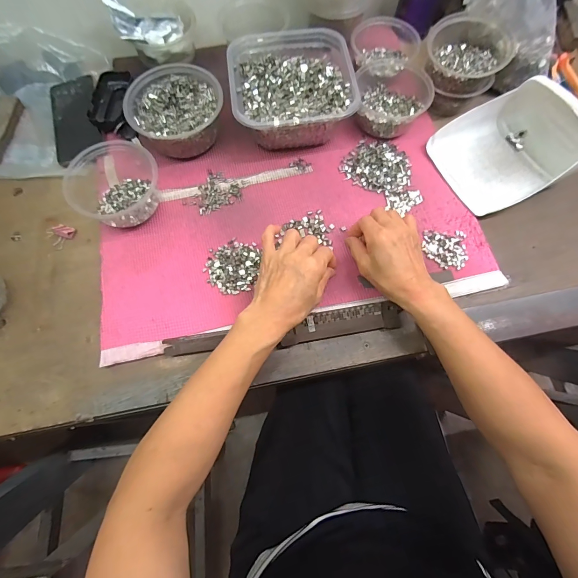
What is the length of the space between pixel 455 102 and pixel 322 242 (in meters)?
0.32

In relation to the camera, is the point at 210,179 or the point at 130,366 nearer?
the point at 130,366

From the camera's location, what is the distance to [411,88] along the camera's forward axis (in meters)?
0.51

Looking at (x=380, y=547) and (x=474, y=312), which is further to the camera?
(x=474, y=312)

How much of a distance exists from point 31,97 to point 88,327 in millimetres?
413

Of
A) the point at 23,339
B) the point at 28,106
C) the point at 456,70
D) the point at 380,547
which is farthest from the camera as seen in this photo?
the point at 28,106

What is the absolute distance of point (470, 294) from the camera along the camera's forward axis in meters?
0.42

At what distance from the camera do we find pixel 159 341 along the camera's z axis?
0.40 metres

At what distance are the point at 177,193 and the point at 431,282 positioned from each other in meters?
0.37

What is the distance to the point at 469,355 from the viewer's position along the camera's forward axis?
0.33m

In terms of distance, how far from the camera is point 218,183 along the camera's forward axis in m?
0.47

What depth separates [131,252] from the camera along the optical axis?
1.434ft

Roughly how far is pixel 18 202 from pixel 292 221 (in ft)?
1.36

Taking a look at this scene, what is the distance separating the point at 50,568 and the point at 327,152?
2.191ft

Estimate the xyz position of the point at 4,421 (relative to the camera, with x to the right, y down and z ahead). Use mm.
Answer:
(-332, 154, 374)

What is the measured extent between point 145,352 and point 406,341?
1.073 feet

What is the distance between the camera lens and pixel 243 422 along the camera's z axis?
1036 millimetres

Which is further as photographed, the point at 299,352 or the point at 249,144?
the point at 249,144

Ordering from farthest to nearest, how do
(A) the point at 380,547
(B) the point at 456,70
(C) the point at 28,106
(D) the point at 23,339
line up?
1. (C) the point at 28,106
2. (B) the point at 456,70
3. (D) the point at 23,339
4. (A) the point at 380,547

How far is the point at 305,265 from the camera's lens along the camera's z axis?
1.152 feet

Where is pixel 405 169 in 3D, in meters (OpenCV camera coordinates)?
(0.174, -0.178, 0.477)

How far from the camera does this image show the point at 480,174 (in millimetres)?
480

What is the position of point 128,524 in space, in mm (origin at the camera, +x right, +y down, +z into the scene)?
(-130, 190, 259)
